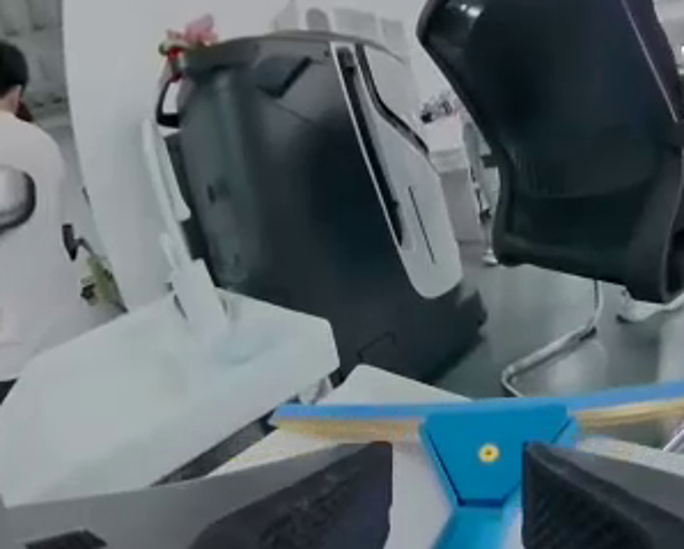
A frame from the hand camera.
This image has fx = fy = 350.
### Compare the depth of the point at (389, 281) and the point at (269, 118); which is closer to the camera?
the point at (269, 118)

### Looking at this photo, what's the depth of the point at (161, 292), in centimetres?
roughly 113.8 cm

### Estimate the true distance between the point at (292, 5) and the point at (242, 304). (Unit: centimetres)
roughly 232.8 cm

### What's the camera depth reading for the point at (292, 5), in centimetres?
roughly 205.6 cm

